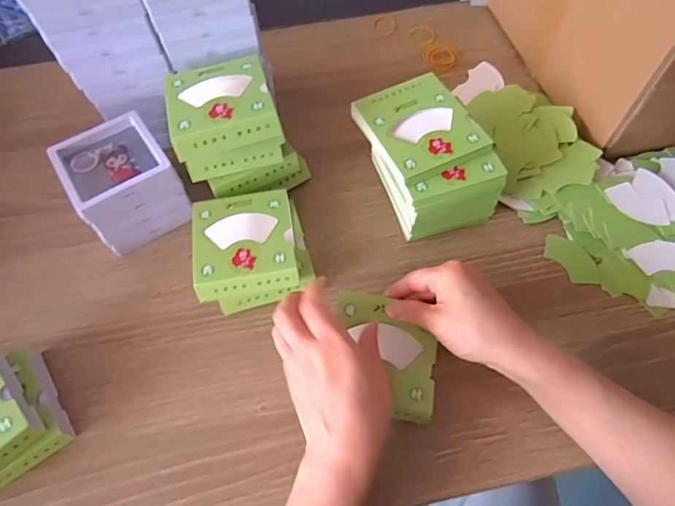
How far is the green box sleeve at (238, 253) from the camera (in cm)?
42.2
